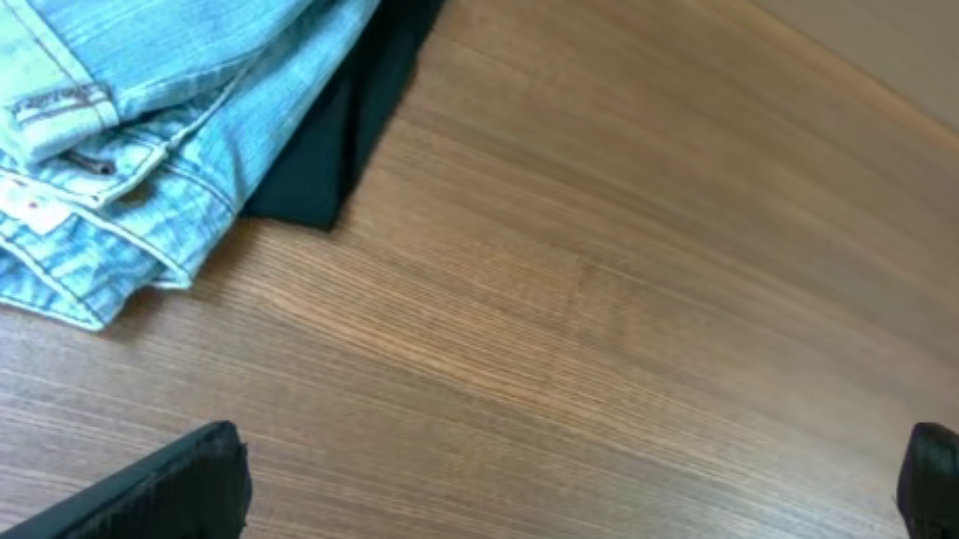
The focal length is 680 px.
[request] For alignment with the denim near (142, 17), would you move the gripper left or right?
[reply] Left
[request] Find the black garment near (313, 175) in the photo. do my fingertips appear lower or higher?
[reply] Lower
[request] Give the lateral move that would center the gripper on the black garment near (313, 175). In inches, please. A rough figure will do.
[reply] Left 5 inches
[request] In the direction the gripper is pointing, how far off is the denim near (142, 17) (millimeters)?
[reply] About 236 millimeters
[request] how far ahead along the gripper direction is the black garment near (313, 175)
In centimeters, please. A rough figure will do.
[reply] About 25 centimeters
